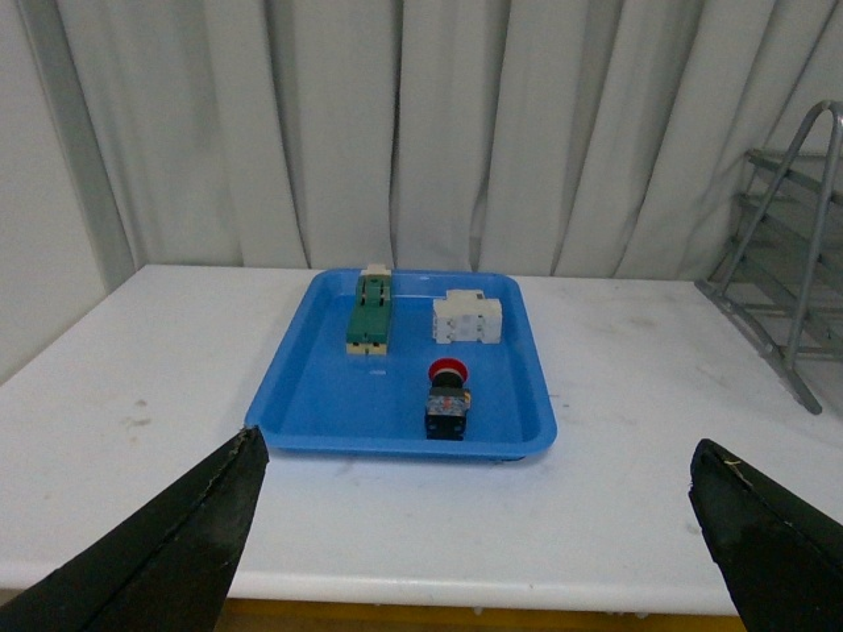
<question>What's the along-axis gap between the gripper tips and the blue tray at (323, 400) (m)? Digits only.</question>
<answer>0.331</answer>
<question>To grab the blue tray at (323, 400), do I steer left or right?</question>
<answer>left</answer>
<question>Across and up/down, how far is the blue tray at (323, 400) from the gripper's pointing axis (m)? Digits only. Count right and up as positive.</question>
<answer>(-0.104, -0.253)</answer>
